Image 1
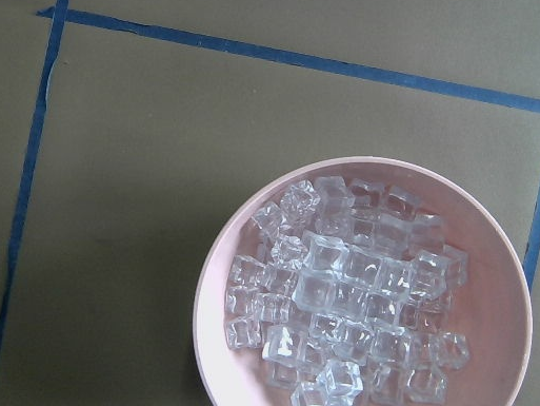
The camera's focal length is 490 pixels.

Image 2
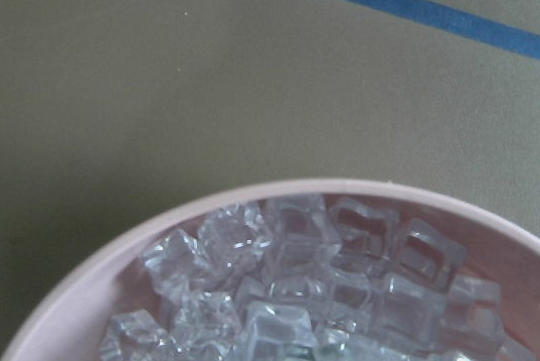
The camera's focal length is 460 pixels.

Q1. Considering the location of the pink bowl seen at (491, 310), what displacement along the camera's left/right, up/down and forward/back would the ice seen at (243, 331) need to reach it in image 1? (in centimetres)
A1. right by 16.3, up by 2.0, back by 1.8

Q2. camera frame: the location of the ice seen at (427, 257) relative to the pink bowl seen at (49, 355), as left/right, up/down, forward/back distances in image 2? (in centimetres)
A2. right by 12.6, up by 2.5, forward by 2.5

